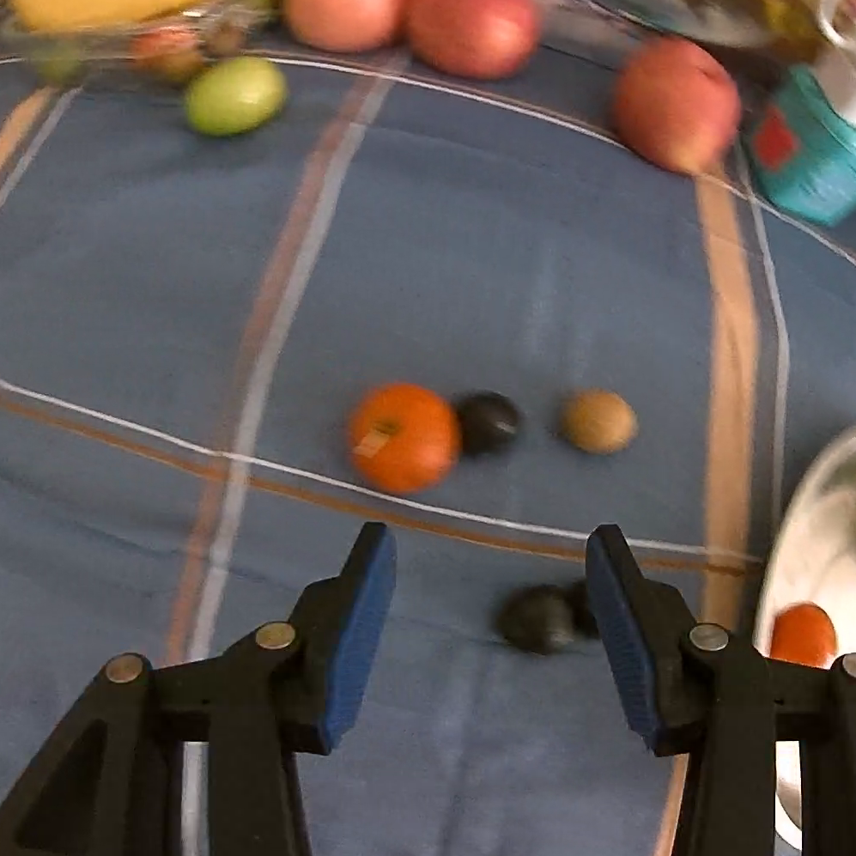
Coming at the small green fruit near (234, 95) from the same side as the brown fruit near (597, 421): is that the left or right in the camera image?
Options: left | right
right
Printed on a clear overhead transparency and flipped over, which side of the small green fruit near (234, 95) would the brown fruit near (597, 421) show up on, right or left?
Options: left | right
left
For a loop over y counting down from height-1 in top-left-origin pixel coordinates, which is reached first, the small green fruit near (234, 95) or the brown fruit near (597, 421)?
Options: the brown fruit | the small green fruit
the brown fruit
